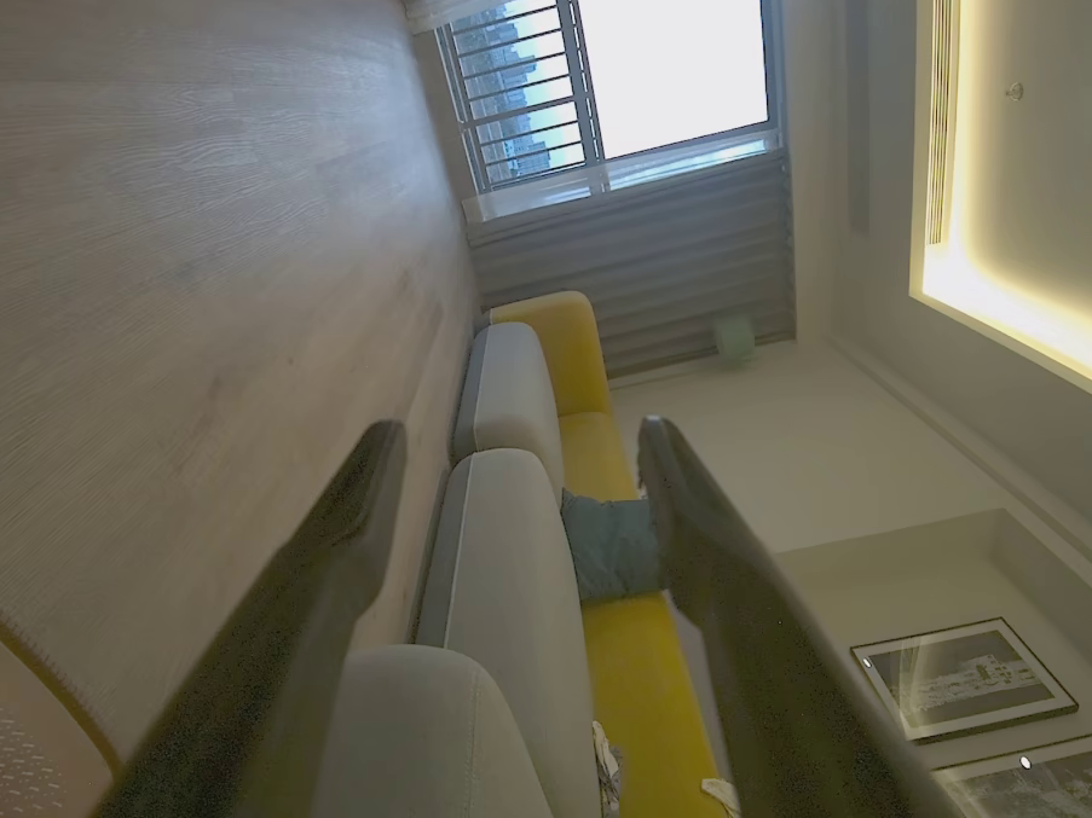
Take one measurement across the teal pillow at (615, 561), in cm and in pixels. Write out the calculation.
Physical span ≈ 35.8 cm
Edges: (604, 502), (622, 597)
Span in pixels = sqrt((622 - 604)^2 + (597 - 502)^2) = 97 px
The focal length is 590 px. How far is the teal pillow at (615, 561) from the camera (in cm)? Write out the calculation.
Depth = focal length * physical span / span in pixels = 590 * 35.8 / 97 = 217.8 cm
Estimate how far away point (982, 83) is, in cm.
271.1
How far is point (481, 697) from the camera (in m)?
0.691
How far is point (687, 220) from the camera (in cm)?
371.8
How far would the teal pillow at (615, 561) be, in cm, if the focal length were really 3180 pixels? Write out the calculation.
Depth = focal length * physical span / span in pixels = 3180 * 35.8 / 97 = 1173.6 cm
